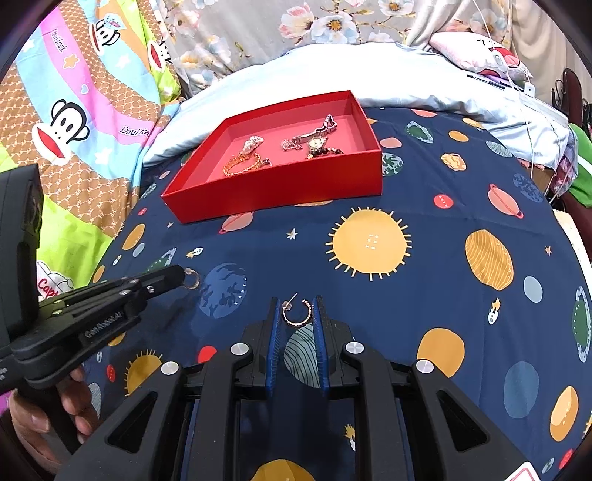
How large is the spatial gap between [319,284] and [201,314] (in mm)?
104

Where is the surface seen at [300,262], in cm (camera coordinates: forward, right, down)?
(18.7, 0.2, 1.1)

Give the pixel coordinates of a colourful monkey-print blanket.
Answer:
(74, 122)

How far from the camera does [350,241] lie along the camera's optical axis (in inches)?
7.30

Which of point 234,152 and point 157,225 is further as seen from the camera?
point 234,152

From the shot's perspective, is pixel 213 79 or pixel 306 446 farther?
pixel 213 79

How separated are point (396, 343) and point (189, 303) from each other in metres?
0.174

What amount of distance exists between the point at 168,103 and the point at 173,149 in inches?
21.47

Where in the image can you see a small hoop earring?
(191, 278)

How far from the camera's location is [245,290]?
0.605ft

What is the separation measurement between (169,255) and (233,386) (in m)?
0.225

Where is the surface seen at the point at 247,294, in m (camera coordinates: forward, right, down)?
(0.182, -0.041, 0.037)

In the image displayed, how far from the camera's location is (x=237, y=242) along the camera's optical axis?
218mm

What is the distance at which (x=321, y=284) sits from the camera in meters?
0.170

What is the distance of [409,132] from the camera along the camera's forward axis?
0.897 feet

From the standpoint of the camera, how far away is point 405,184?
209mm

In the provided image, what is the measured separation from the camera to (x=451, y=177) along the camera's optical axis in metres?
0.201

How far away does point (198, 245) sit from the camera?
0.764 feet

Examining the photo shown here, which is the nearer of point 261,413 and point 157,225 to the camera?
point 261,413
